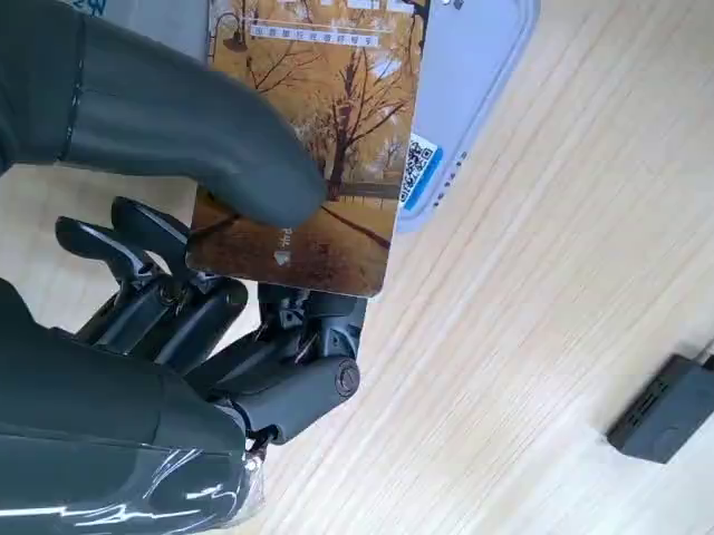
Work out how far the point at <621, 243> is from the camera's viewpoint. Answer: It's about 24.8 cm away.
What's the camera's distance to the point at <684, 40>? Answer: 20.7 cm.
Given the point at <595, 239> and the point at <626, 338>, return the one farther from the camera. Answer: It's the point at <626, 338>.
